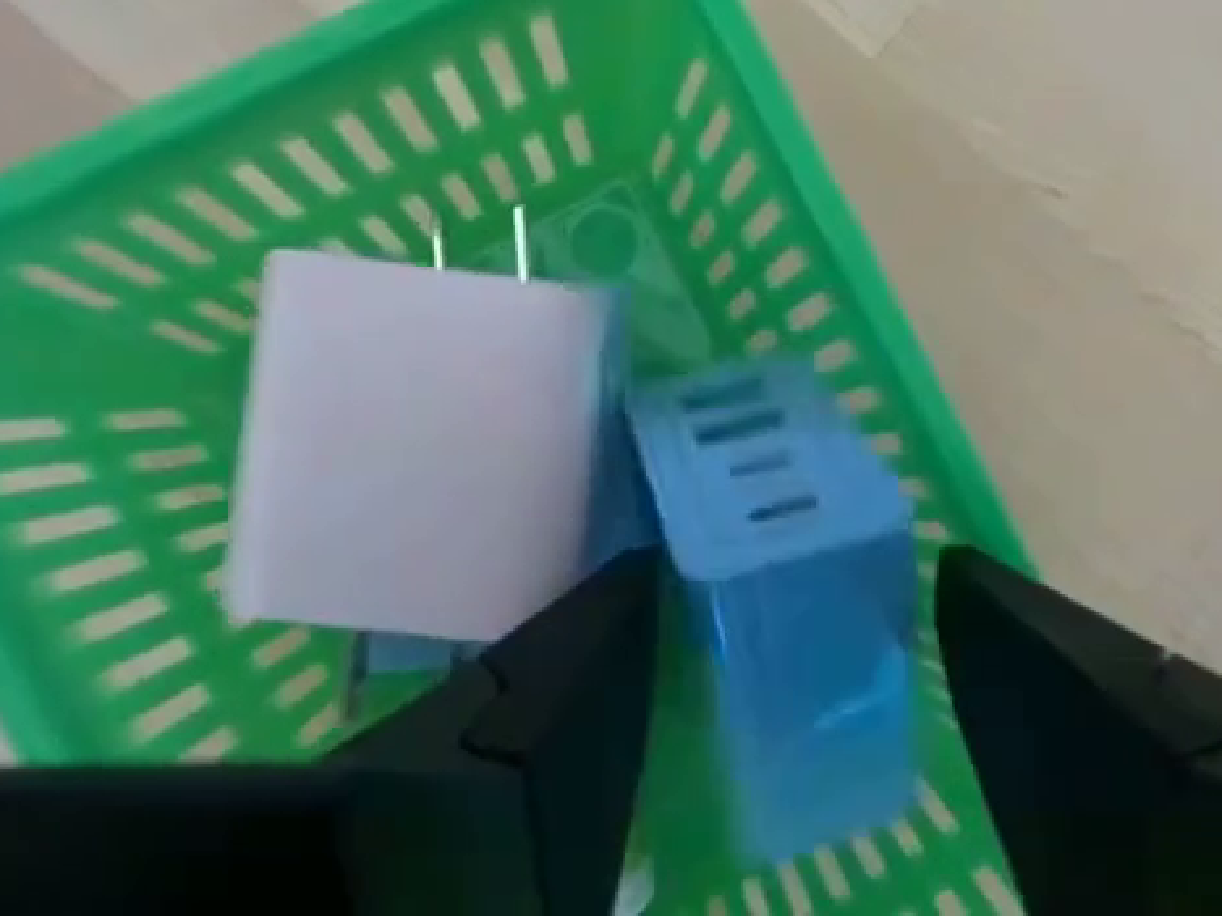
Suppose this picture is shown in a mirrored, selfie-style preview. Does the white charger appear on the right or left side of the blue block at (778, 603)?
=> Right
Two claims: the white charger is to the left of the blue block at (778, 603), or the white charger is to the right of the blue block at (778, 603), from the camera's view. Which direction appears in the true claim: left or right?
=> Left
